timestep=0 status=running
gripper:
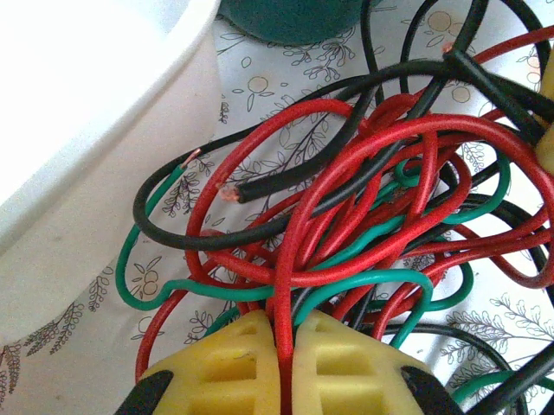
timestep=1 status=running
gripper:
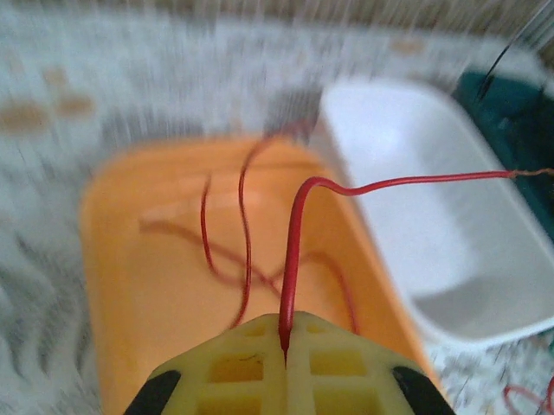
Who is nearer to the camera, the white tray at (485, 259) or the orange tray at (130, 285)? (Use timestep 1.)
The orange tray.

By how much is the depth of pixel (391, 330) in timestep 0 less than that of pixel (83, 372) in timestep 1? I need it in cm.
8.9 centimeters.

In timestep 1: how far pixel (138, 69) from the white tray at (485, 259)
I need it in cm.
About 38.7 centimeters.

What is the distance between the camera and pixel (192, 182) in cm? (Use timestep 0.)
About 13.6 centimeters.

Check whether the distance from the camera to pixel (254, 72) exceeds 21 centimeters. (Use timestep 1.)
Yes.

